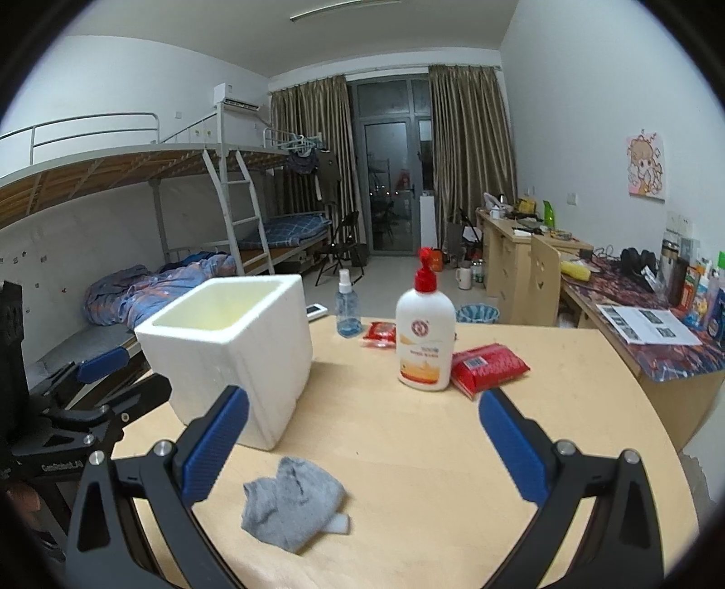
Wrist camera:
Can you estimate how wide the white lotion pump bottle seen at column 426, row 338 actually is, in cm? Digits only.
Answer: 7.8
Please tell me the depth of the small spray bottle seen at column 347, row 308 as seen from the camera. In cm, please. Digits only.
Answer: 51.9
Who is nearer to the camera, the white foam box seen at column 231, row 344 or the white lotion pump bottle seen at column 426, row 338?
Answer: white foam box
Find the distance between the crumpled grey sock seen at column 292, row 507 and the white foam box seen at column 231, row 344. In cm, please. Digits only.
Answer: 16.3
